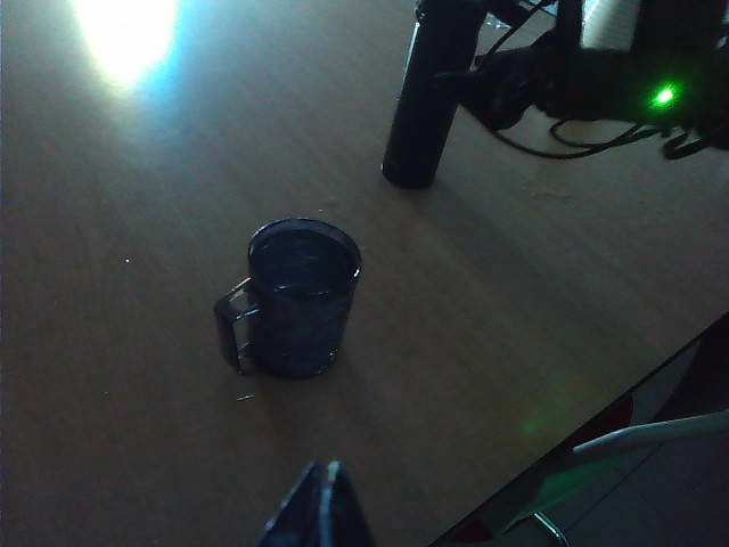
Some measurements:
Query: Distance of the cup from the lens (inches)? Format: JSON
Result: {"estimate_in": 14.9}
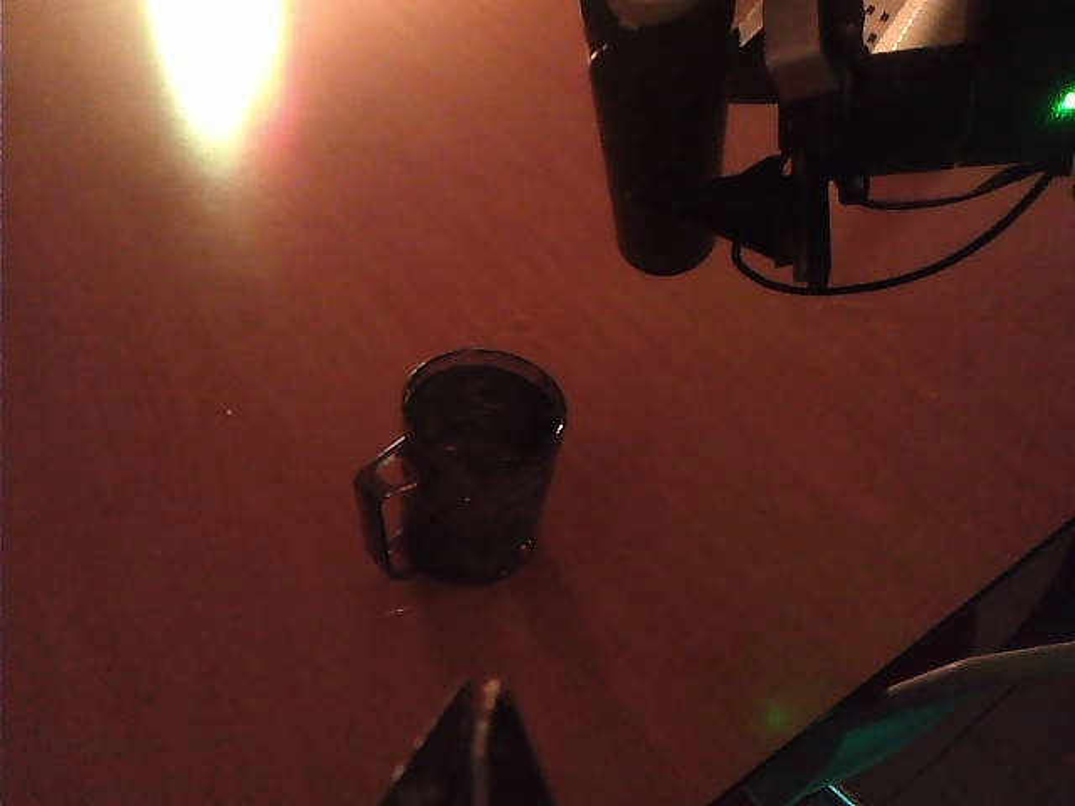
Query: Distance of the cup from the lens (inches)? Format: JSON
Result: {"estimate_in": 15.2}
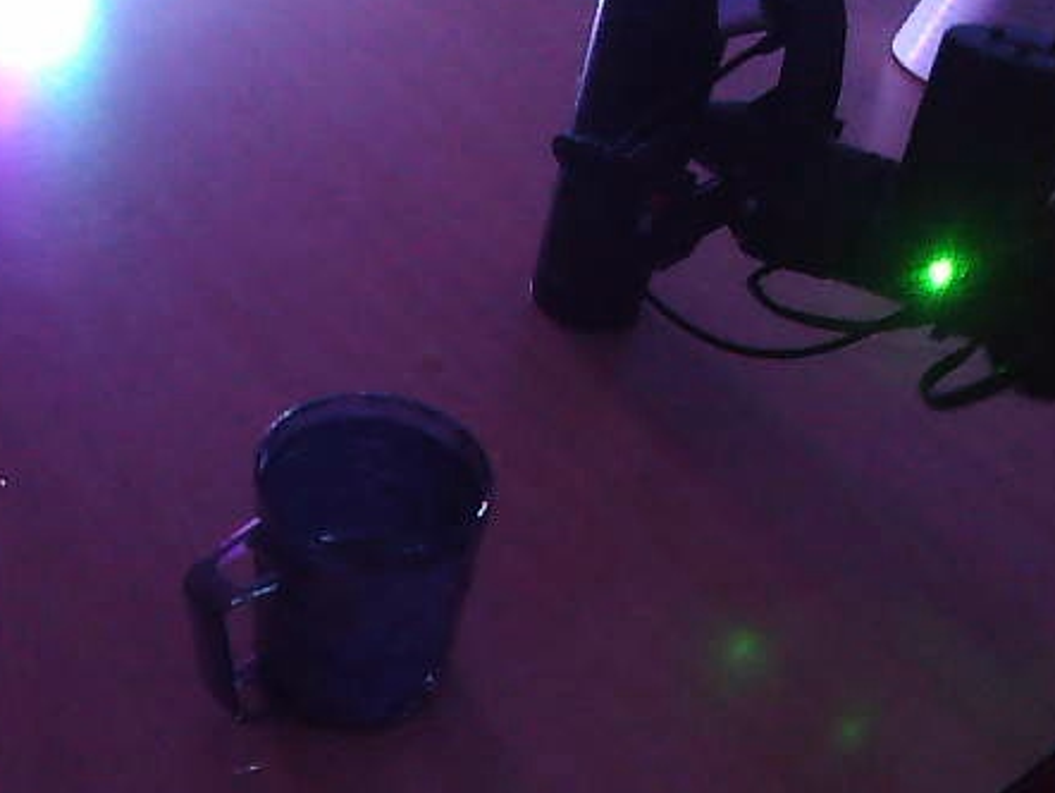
Query: Distance of the cup seen at <373, 488> from the lens (inches)? Format: JSON
Result: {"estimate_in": 15.0}
